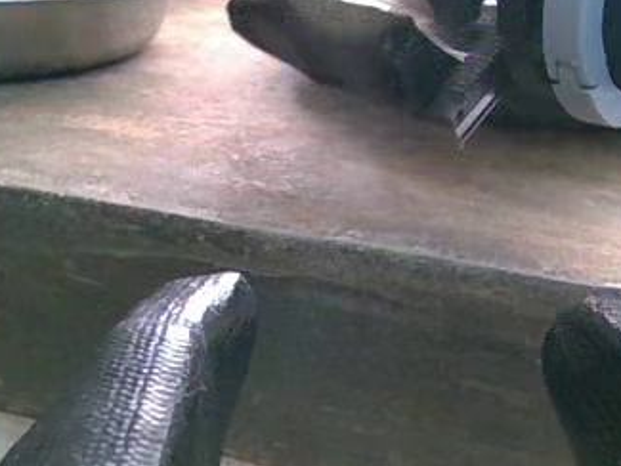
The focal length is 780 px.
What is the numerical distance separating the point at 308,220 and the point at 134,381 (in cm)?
12.7

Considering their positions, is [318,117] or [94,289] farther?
[318,117]

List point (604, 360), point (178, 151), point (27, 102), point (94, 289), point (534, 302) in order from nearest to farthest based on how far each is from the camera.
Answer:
point (604, 360) < point (534, 302) < point (94, 289) < point (178, 151) < point (27, 102)

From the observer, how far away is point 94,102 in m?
0.270

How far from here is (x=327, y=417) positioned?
20.7 centimetres

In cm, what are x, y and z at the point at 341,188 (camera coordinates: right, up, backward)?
(0.9, 1.3, -21.6)

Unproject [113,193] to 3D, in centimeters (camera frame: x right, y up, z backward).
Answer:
(-5.0, 1.0, -20.2)

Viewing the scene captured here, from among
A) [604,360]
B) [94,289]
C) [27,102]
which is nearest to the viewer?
[604,360]

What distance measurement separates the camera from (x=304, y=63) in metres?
0.294

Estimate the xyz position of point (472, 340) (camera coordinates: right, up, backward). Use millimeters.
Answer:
(40, -26, -187)

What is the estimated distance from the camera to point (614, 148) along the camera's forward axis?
265 millimetres

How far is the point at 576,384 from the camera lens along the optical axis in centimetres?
9.3

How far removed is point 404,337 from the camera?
19.1 cm

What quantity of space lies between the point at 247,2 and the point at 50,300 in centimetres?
13.4

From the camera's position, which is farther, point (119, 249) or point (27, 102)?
point (27, 102)

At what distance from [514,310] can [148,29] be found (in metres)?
0.206

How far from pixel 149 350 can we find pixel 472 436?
144 millimetres

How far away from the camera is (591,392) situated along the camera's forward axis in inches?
3.47

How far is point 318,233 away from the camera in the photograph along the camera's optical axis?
18.9 cm

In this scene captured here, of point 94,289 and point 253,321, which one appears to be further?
point 94,289

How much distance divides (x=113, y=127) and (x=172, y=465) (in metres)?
0.199

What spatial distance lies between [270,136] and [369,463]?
106mm

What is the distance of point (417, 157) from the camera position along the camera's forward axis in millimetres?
242
